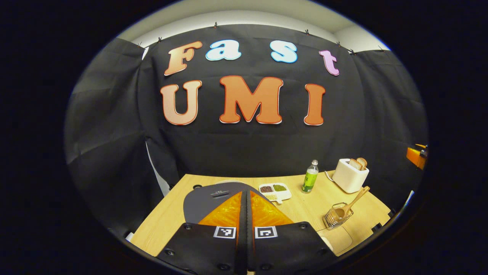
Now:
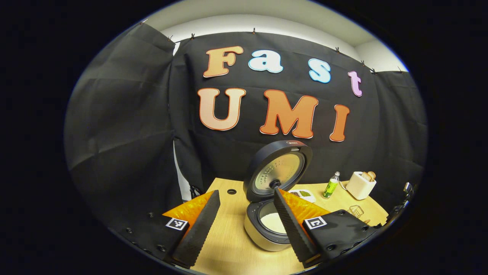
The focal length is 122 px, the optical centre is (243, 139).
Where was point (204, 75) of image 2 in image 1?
[165, 73]
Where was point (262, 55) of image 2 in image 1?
[220, 45]
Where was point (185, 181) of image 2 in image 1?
[162, 179]
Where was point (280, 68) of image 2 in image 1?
[238, 54]
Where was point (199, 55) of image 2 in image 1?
[162, 55]
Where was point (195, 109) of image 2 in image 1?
[161, 107]
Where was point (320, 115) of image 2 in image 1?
[287, 97]
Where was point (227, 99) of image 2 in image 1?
[185, 92]
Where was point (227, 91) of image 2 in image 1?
[184, 85]
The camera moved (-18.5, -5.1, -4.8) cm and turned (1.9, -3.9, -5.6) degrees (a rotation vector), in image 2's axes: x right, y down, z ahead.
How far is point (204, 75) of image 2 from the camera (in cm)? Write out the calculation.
Match in image 1: (165, 73)
Lens distortion: too large to triangulate
Estimated depth: about 73.3 cm
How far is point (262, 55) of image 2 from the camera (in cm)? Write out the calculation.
Match in image 1: (220, 45)
Lens distortion: too large to triangulate
Estimated depth: about 66.3 cm
